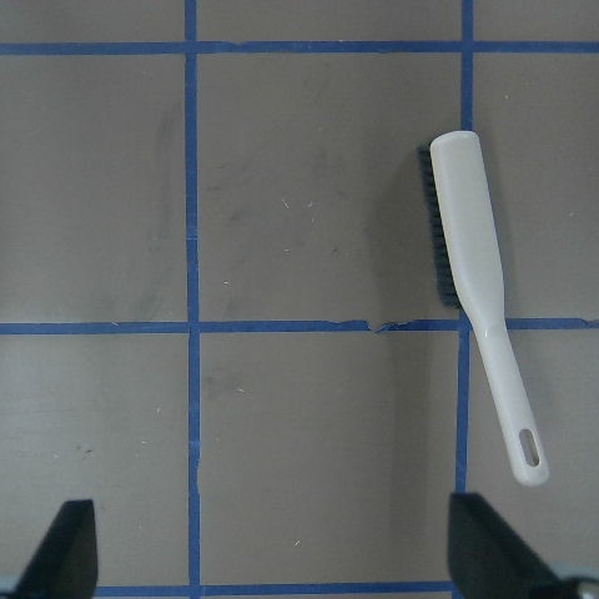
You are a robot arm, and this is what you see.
[INFO] L/R offset to the brush located at (453, 171): 16.5 centimeters right
